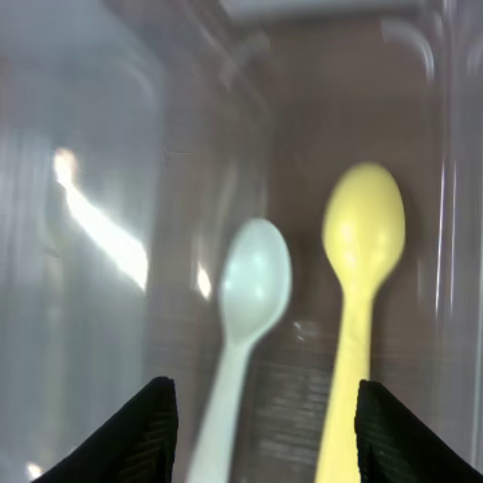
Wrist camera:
Measured sideways from the fingers, the position of the white spoon at pixel 256,275 is 0.005 meters left.
The straight-line distance between the gripper tips and the yellow spoon at pixel 364,222 is 0.102 meters.
Counting only the direction the gripper points, the white spoon at pixel 256,275 is ahead of the jaw tips by 0.108 meters.
